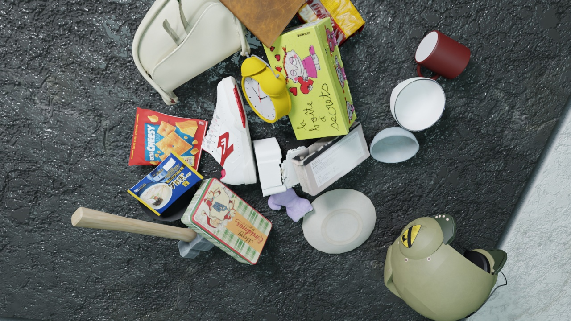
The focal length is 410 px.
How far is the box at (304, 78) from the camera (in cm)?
81.7
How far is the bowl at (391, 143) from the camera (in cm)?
92.6
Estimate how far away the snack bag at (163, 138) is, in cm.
87.4
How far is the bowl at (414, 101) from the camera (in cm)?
89.4
